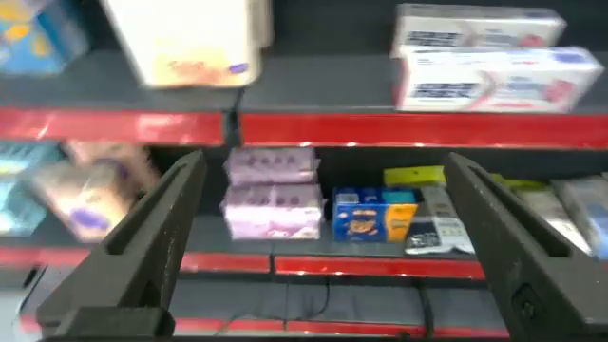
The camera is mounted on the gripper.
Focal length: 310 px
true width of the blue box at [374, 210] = 6.2 inches.
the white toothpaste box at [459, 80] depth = 13.2 inches.
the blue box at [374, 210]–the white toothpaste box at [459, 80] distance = 12.8 inches.
